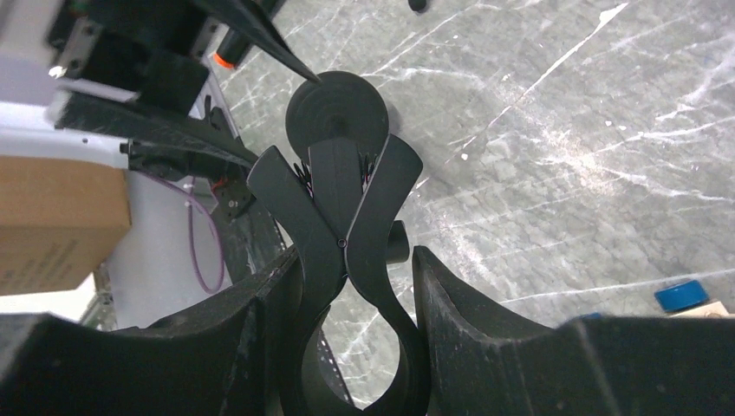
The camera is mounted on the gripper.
Question: in the picture how much farther away the spot at (200,22) is than the spot at (241,386)
A. 186 millimeters
B. 313 millimeters
Answer: A.

Question: Can you tell if the spot at (184,101) is more than 100 millimeters away from the camera?
A. No
B. Yes
Answer: B.

Question: Distance from camera: which is greater, the spot at (136,334) or the spot at (118,121)?
A. the spot at (136,334)
B. the spot at (118,121)
Answer: B.

Question: How distant is the spot at (167,243) from the spot at (200,22)?
A. 306 millimeters
B. 533 millimeters
Answer: B.

Question: I wonder if the spot at (167,243) is further away from the camera than the spot at (559,166).
A. Yes
B. No
Answer: A.

Question: I want to know how far the spot at (559,166) is from the spot at (184,101).
A. 1458 millimeters
B. 665 millimeters
C. 303 millimeters
D. 138 millimeters
Answer: C.

